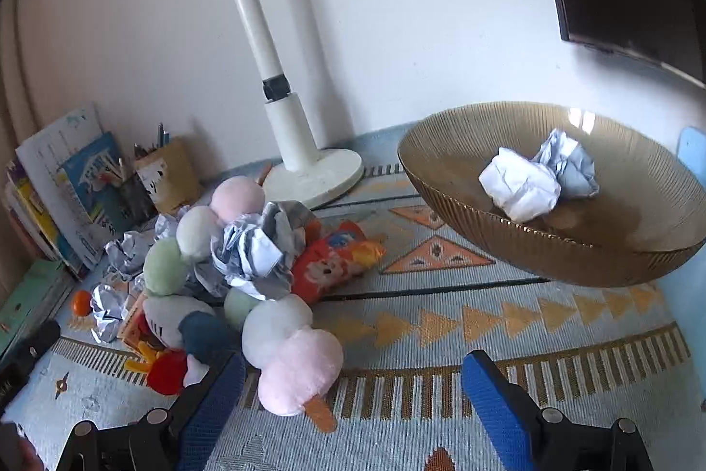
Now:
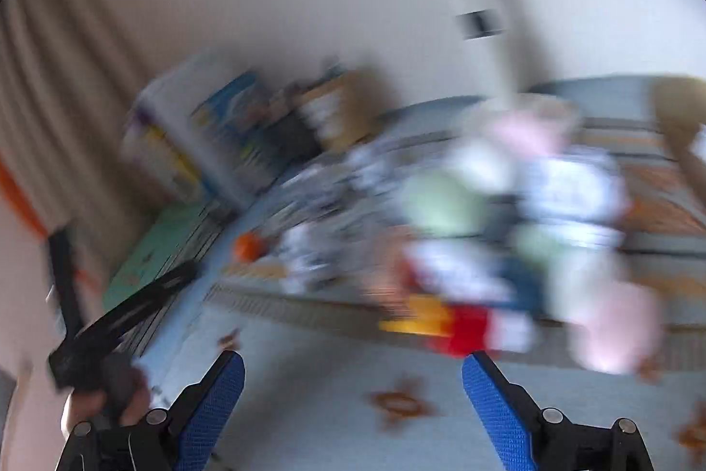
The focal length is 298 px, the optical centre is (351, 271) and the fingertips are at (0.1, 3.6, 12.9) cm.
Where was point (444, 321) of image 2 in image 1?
[154, 361]
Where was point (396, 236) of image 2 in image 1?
[143, 294]
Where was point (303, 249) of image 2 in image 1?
[98, 304]
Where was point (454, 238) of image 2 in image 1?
[168, 296]
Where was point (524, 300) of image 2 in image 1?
[207, 348]
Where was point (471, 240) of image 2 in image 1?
[180, 297]
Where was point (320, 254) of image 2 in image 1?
[111, 310]
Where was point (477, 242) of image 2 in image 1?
[186, 298]
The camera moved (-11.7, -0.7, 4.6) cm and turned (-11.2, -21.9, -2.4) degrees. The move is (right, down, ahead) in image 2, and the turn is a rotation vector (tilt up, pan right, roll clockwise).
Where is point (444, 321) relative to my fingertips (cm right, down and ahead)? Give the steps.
In image 1: (154, 361)
Lens distortion: too large to triangulate
Estimated depth ≈ 16.1 cm
Right of the camera ≈ 5.3 cm
Down from the camera ≈ 2.8 cm
Offset = (right, down, depth) − fingertips = (5.3, 2.8, 16.1) − (0.1, 3.6, 12.9) = (5.2, -0.8, 3.2) cm
If I closed now, would that point be between the fingertips? no
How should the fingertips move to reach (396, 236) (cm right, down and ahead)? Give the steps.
In image 1: (143, 294)
Lens distortion: too large to triangulate
Estimated depth ≈ 20.7 cm
Right of the camera = (x − centre x) × depth ÷ focal length = (396 − 351) × 20.7 ÷ 298 = 3.1 cm
Down from the camera = (y − centre y) × depth ÷ focal length = (236 − 271) × 20.7 ÷ 298 = -2.4 cm
Offset = (right, down, depth) − fingertips = (3.1, -2.4, 20.7) − (0.1, 3.6, 12.9) = (3.0, -6.0, 7.8) cm
If I closed now, would that point be between the fingertips? no
